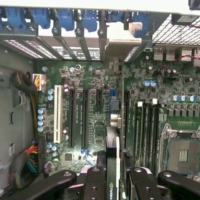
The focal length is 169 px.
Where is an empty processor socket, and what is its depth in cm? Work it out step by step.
Pixel: (183, 154)
Edge pixels: (168, 155), (199, 156)
Size in the image = √((199 - 168)² + (156 - 155)²) = 31 px
True size ≈ 5.1 cm
Distance = focal length × true size / size in the image = 169 × 5.1 / 31 = 27.8 cm
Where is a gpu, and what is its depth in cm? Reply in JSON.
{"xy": [114, 149], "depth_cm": 13.1}
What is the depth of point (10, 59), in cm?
19.4
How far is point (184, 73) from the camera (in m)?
0.260
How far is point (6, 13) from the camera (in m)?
0.132
